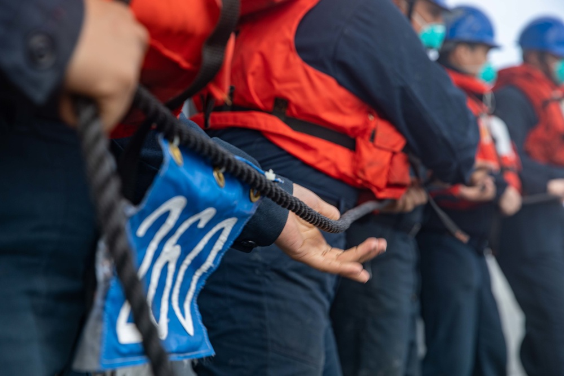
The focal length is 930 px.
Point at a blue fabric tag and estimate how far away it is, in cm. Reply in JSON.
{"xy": [168, 263], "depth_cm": 143.0}
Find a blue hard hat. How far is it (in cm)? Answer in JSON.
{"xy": [470, 26], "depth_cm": 359.8}
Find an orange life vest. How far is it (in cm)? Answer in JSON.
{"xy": [485, 141], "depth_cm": 321.3}
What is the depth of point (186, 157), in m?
1.40
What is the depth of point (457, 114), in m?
2.26
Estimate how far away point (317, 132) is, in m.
2.04
